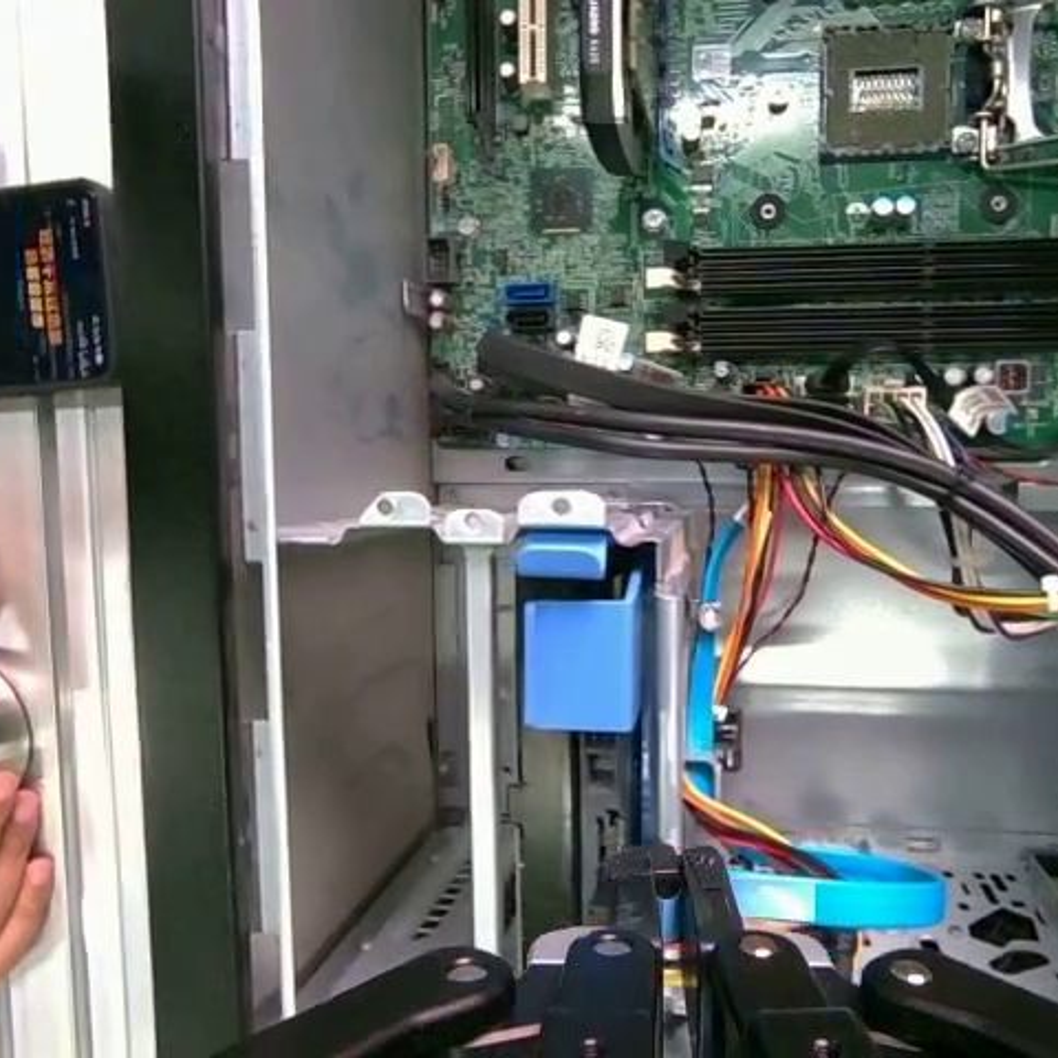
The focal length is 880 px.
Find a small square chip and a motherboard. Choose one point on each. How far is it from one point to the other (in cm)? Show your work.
Small square chip: pixel (887, 78), depth ~ 28.6 cm
Motherboard: pixel (691, 192), depth ~ 29.9 cm
Gap in the image plane ~ 7.2 cm
Depth gap = 29.9 - 28.6 = 1.3 cm
Straight-line distance = sqrt(gap in the image plane**2 + depth gap**2) = sqrt(7.2**2 + 1.3**2) = 7.3 cm
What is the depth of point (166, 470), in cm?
16.4
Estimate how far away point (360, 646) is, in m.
0.267
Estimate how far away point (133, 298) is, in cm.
16.3
